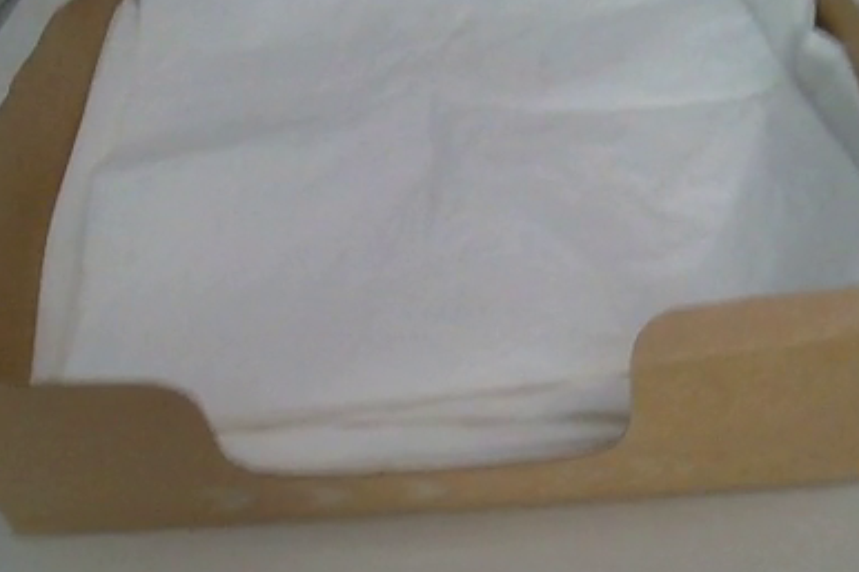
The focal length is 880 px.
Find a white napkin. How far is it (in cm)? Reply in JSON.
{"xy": [390, 190], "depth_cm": 22.9}
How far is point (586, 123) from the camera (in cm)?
23.7
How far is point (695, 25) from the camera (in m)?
0.26
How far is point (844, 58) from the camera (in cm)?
20.9
